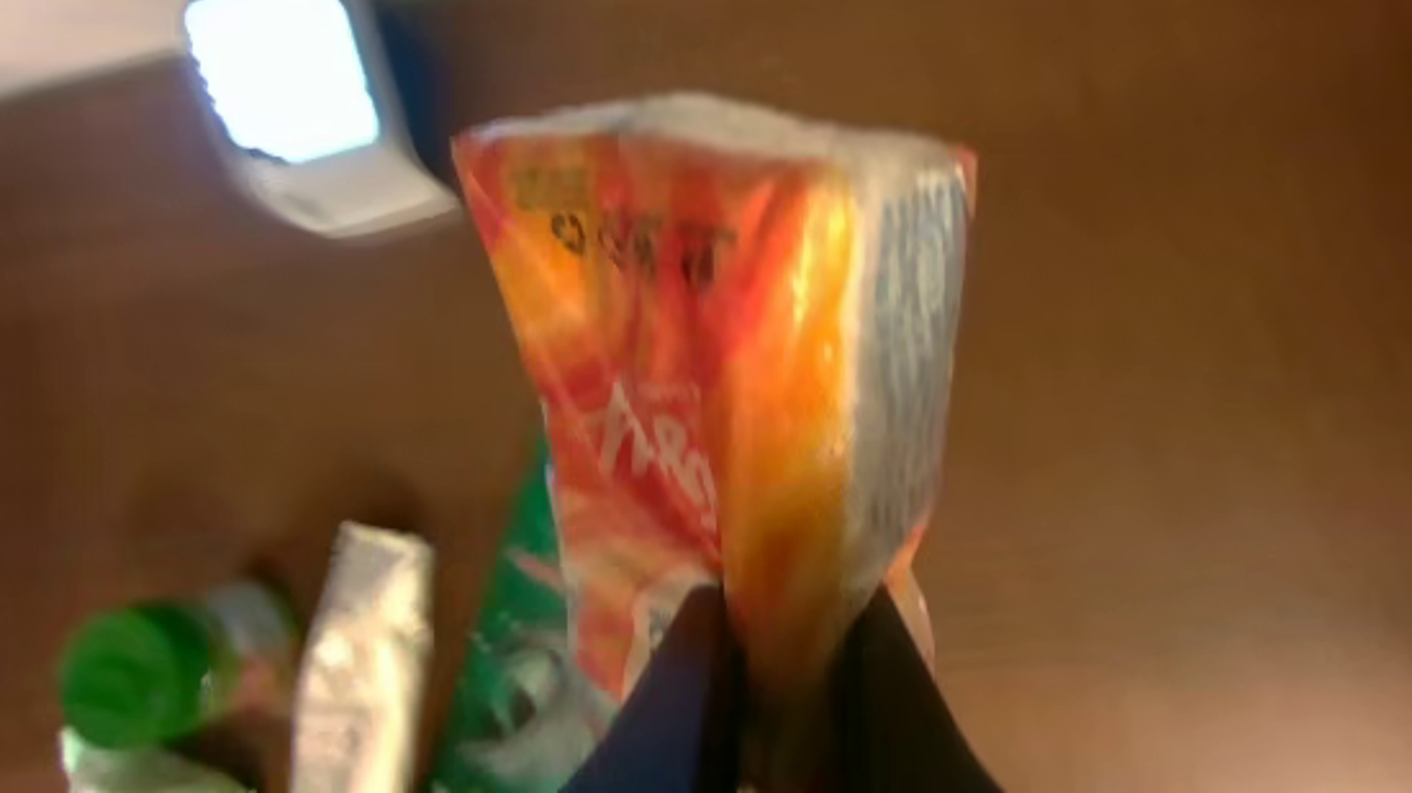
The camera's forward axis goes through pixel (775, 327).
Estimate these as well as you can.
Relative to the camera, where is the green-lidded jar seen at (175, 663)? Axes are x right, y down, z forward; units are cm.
(-28.2, 15.8, 38.7)
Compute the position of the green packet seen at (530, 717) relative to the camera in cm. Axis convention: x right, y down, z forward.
(-12.4, 19.7, 41.9)
